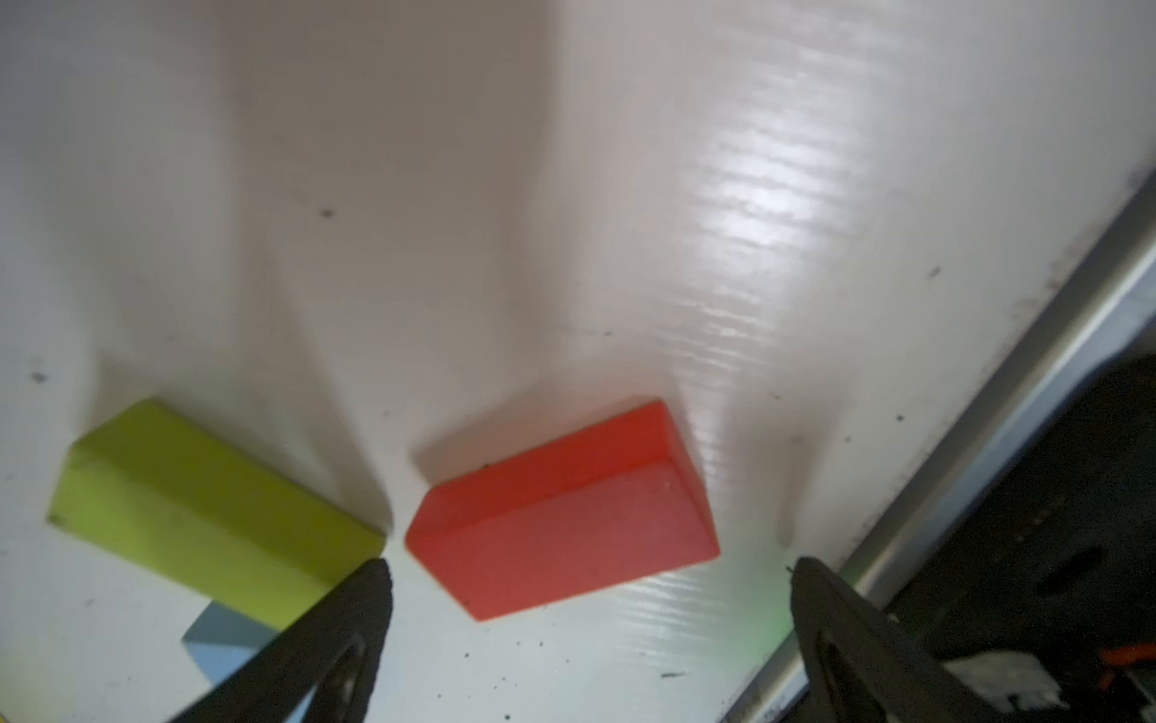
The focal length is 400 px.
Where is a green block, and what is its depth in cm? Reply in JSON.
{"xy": [162, 495], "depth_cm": 8.4}
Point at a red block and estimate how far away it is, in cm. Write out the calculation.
Location: (587, 513)
Edges: (530, 450), (584, 592)
Apparent span = √((584 − 530)² + (592 − 450)²) = 152 px
Actual span ≈ 3.2 cm
Distance from the camera = focal length × actual span / apparent span = 400 × 3.2 / 152 = 8.4 cm
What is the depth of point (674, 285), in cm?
7.5
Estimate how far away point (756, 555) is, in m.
0.104
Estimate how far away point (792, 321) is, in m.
0.077
